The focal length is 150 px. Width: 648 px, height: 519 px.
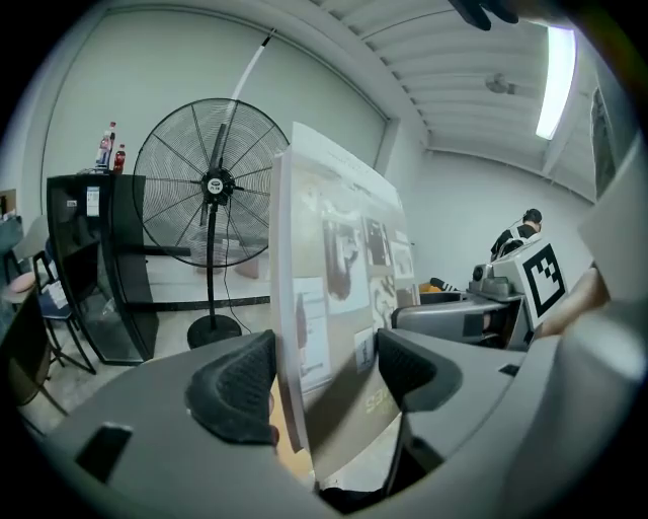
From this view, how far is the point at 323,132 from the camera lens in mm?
1248

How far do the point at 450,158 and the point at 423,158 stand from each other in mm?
419

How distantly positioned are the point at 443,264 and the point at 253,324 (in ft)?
8.147

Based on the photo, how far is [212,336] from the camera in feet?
2.838

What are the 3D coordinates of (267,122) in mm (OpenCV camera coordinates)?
(-258, -625, 547)

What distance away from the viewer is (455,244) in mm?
1753

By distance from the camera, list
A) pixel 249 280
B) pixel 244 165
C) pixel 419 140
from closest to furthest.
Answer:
pixel 244 165
pixel 249 280
pixel 419 140

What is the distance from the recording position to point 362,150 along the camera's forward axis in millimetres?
1572

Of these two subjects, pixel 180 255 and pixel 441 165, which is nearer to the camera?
pixel 180 255

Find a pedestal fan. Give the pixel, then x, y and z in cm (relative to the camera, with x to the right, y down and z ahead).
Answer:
[212,189], at (-49.2, -30.0, 55.4)

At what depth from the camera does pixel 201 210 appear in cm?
56.4

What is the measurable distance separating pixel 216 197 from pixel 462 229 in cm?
264.2

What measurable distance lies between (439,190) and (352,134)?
4.998ft

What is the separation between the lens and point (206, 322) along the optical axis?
3.056 ft

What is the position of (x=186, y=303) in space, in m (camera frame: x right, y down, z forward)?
(-1.104, 0.379, 0.961)

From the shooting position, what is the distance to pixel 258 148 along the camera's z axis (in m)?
0.596

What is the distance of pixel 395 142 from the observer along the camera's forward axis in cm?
153.8

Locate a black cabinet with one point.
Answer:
(96,269)

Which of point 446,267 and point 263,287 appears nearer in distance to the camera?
point 263,287
